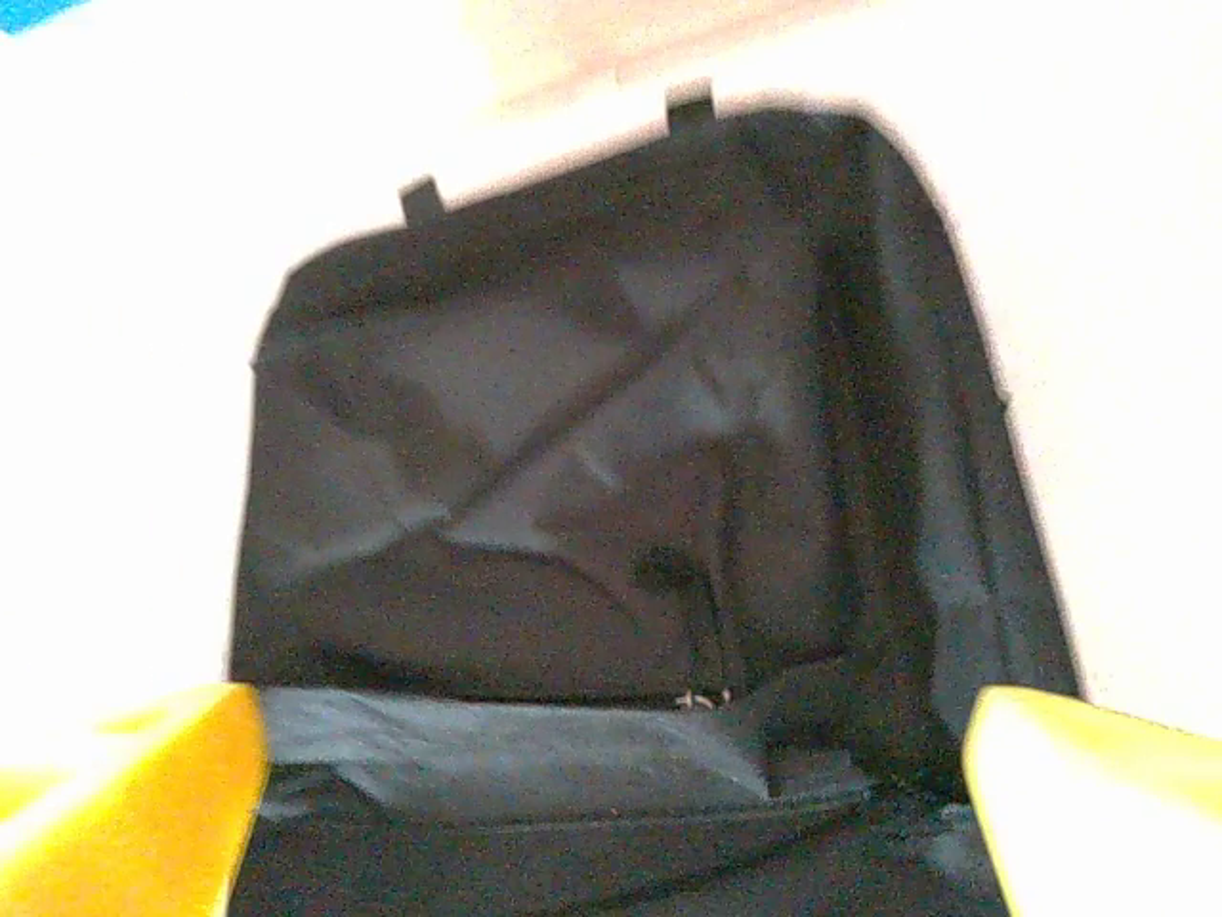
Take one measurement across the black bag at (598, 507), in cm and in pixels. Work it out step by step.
Physical size ≈ 26.6 cm
Edge pixels: (247, 507), (1026, 507)
Size in pixels = 1026 - 247 = 779 px
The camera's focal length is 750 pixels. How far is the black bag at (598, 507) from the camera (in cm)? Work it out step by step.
Depth = focal length · physical size / size in pixels = 750 · 26.6 / 779 = 25.6 cm
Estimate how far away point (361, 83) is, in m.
0.443
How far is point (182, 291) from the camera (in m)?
0.507
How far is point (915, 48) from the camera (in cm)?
36.6
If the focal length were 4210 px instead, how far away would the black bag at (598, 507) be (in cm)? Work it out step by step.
Depth = focal length · physical size / size in pixels = 4210 · 26.6 / 779 = 143.8 cm
